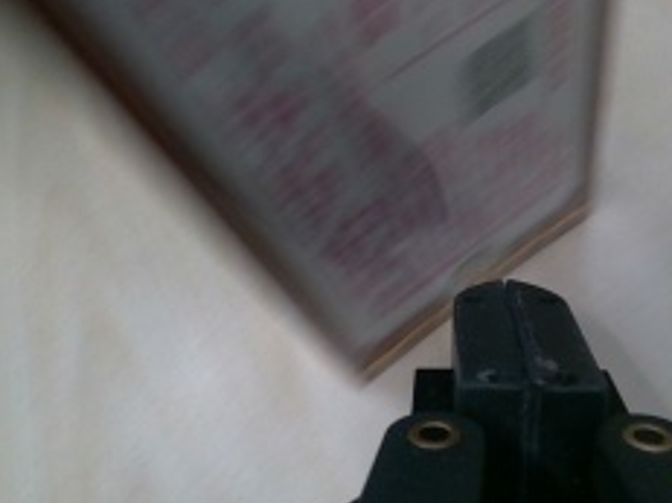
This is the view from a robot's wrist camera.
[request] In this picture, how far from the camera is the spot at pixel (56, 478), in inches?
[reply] 5.2 in
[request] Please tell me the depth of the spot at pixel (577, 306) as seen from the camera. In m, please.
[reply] 0.116 m
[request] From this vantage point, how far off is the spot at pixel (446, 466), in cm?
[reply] 6.1 cm
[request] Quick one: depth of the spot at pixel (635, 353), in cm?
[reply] 10.8 cm
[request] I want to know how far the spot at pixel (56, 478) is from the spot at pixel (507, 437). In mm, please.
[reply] 100 mm
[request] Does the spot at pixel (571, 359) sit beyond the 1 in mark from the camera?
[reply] Yep
